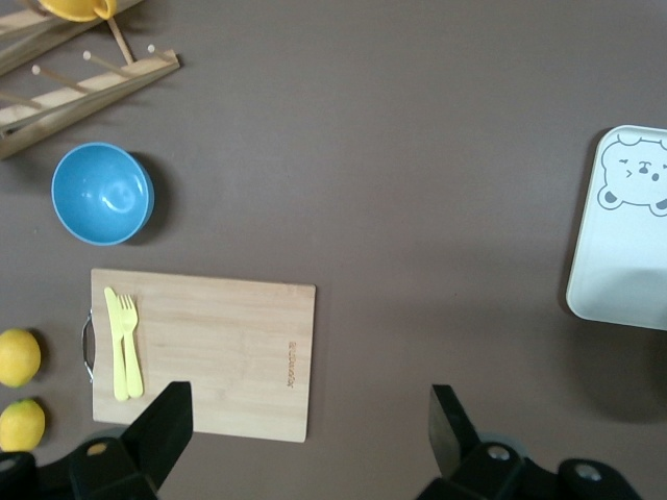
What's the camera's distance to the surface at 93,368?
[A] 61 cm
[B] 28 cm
A

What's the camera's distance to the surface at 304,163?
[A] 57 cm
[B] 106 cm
A

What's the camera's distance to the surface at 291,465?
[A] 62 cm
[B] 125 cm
A

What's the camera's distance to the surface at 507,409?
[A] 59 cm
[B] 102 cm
A

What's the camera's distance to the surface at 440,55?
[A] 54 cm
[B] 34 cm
A

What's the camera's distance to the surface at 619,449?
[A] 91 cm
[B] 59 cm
B

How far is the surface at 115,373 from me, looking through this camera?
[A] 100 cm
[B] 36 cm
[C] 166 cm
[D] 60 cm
D

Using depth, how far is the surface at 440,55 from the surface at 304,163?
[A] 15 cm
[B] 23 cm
B

